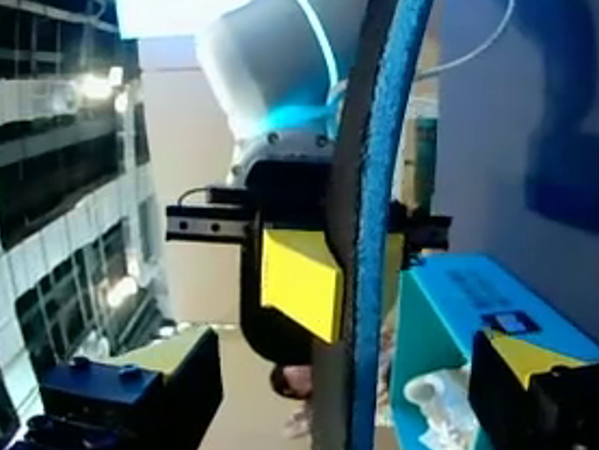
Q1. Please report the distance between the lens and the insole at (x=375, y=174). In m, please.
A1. 0.083m

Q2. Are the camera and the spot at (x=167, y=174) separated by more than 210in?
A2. no

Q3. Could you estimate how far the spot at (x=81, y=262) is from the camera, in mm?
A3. 5787mm

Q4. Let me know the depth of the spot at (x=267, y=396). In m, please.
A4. 2.520m

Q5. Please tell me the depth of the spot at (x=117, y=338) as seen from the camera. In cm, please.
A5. 677.7cm

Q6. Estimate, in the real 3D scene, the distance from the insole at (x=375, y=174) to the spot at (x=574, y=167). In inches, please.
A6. 17.8in

